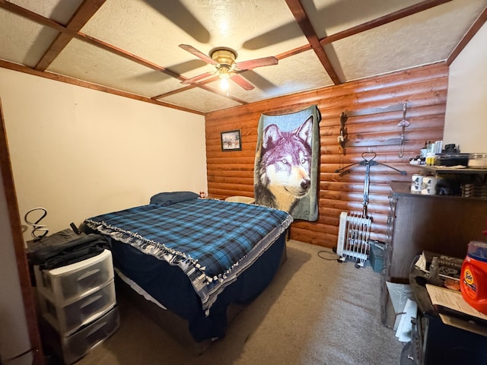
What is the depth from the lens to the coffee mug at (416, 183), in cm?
141.6
